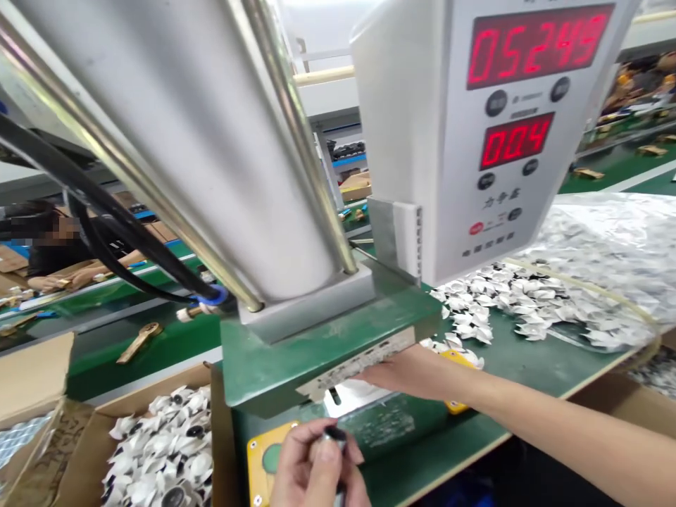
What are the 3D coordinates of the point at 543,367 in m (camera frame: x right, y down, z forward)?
(0.284, 0.211, 0.340)

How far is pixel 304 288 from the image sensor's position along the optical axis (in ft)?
0.391

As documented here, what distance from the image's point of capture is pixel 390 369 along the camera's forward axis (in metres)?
0.206

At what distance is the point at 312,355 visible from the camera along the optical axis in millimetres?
110

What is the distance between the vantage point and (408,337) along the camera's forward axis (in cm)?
12.9

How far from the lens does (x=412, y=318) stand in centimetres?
12.2

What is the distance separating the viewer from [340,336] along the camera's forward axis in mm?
117

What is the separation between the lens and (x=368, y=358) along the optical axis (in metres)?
0.121

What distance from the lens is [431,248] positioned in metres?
0.121

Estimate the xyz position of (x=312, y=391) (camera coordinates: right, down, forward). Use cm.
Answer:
(-1.3, 9.0, 11.1)

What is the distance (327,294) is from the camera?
0.390 feet
